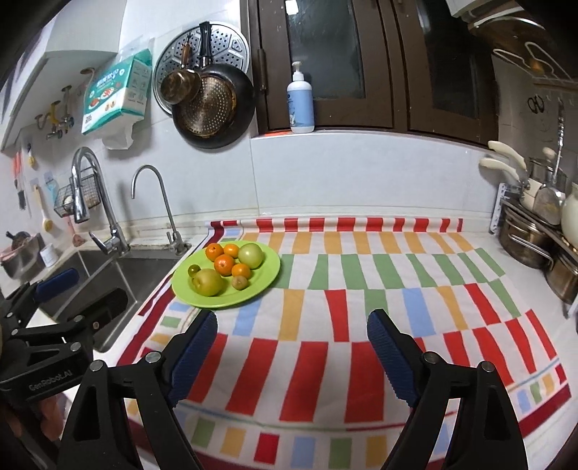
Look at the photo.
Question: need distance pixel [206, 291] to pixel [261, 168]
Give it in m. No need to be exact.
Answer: 0.33 metres

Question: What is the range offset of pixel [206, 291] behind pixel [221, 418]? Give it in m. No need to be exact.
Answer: 0.16 metres

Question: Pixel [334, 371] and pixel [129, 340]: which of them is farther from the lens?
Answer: pixel [129, 340]

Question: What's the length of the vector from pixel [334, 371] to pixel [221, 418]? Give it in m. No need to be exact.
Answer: 0.15 metres

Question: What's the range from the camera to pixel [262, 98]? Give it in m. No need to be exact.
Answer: 0.49 metres

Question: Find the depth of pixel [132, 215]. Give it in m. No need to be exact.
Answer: 0.64 metres

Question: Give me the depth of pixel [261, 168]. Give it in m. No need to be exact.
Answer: 0.53 metres

